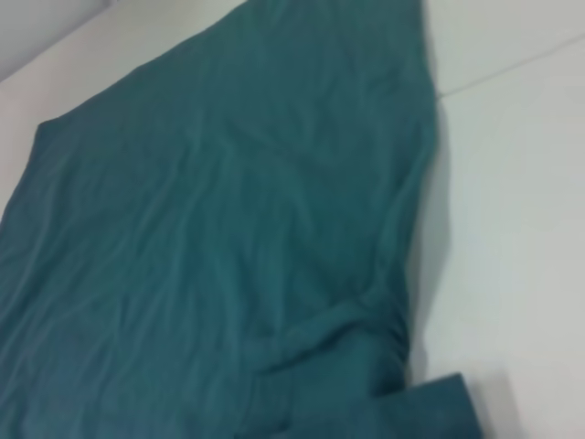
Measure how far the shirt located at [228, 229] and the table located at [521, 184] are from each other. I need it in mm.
194 mm
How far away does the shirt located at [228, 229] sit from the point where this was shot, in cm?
38.8 cm
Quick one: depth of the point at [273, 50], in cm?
50.9 cm
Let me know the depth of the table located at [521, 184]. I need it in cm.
28.5 cm
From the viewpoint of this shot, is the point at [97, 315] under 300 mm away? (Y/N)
N
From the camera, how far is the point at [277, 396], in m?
0.278 m
